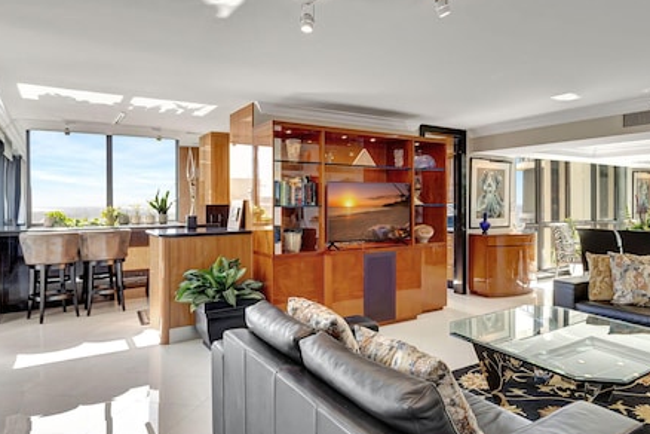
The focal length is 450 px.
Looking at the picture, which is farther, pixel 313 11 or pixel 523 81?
pixel 523 81

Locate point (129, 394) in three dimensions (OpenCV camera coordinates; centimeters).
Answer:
(-134, 122, 345)

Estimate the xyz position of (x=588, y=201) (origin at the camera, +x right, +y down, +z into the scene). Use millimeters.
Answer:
(5098, -301, 8287)

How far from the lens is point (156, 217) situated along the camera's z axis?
293 inches

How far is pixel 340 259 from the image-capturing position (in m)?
4.96

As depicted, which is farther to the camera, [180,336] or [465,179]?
[465,179]

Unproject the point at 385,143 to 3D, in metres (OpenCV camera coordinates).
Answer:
(0.75, -0.91, 5.48)

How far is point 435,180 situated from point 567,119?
5.75 feet

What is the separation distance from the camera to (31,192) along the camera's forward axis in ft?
25.5

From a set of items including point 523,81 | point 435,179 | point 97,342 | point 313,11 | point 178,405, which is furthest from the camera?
point 435,179

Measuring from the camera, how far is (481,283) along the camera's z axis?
21.3 feet

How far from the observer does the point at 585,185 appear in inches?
324

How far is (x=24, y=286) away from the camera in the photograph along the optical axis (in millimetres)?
5921

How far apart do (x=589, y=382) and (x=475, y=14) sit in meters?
2.16

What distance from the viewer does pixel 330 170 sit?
17.0 ft

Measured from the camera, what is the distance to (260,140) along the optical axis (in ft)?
15.7

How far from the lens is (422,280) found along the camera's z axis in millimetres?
5460

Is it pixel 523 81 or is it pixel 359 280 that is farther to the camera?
pixel 359 280

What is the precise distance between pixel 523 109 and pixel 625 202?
5.31m

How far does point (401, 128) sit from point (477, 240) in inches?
80.1

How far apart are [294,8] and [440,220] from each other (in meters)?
3.83

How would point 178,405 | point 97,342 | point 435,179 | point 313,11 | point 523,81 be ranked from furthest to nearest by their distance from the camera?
point 435,179 > point 97,342 > point 523,81 > point 178,405 > point 313,11

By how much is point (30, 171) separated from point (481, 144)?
23.1 feet
